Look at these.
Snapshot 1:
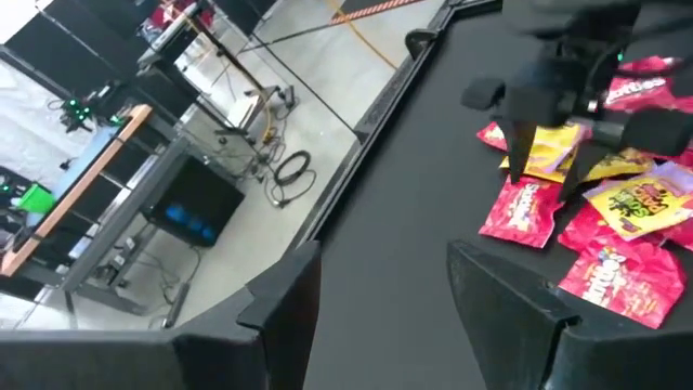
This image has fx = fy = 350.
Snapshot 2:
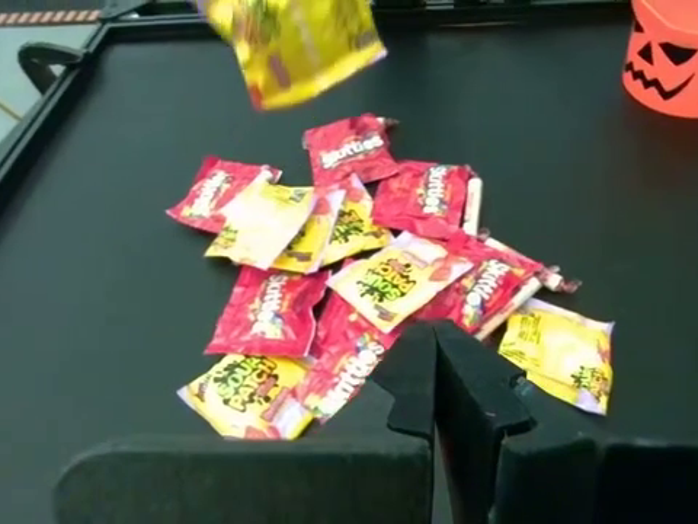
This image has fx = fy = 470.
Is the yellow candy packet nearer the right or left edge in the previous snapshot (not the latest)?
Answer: right
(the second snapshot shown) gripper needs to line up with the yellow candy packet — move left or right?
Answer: left
